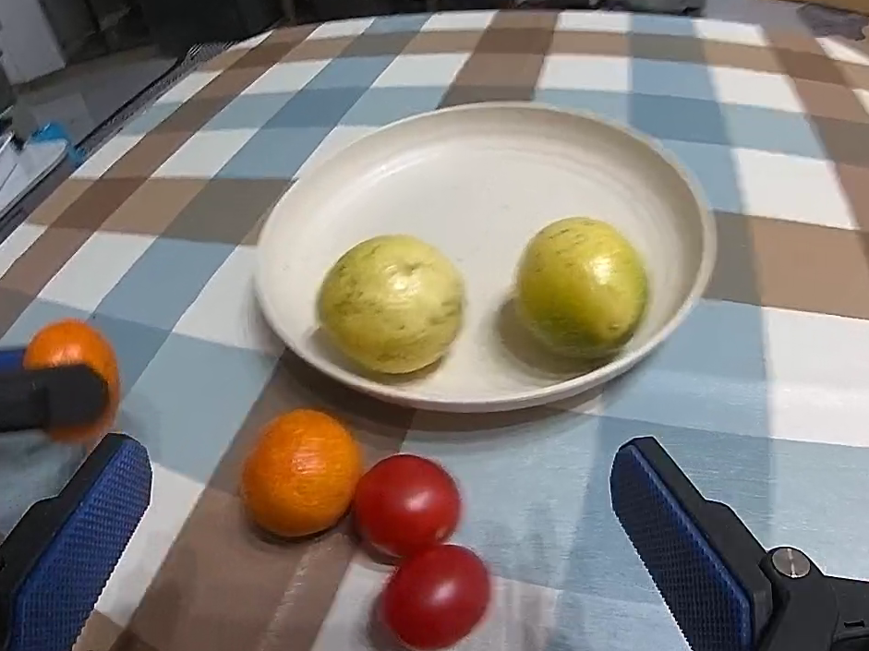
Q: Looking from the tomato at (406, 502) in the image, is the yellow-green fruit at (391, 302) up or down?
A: up
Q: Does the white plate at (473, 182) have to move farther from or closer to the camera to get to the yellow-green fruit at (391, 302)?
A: closer
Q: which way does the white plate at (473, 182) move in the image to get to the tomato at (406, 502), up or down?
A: down
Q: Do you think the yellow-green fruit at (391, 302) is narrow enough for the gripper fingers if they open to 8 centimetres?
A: yes
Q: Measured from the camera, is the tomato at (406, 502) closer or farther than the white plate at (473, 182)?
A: closer
